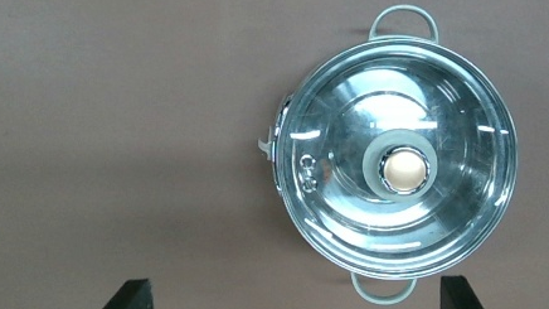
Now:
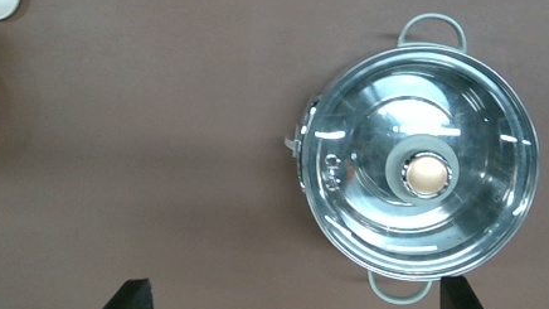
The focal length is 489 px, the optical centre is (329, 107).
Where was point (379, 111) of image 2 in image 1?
[354, 108]
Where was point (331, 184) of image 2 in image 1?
[308, 186]
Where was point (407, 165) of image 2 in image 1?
[384, 162]
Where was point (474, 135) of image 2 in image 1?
[451, 127]
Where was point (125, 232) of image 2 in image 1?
[97, 248]
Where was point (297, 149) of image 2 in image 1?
[272, 151]
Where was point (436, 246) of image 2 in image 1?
[418, 242]
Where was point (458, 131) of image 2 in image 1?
[435, 124]
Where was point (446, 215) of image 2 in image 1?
[427, 210]
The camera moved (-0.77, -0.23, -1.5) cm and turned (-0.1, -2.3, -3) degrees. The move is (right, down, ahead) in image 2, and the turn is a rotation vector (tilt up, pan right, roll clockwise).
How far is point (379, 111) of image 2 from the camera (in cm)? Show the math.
Same point in image 1: (354, 108)
Lens distortion: small
Corrected for the turn = (354, 108) rotated by (0.1, 2.3, 3) degrees = (374, 109)
Shift in x = 374 - 379 = -5 px, too small to triangulate
Depth by eye ≈ 58.4 cm
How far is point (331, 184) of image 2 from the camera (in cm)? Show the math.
Same point in image 1: (308, 186)
Lens distortion: small
Corrected for the turn = (308, 186) rotated by (0.1, 2.3, 3) degrees = (324, 184)
Shift in x = 324 - 331 = -7 px, too small to triangulate
Depth by eye ≈ 48.6 cm
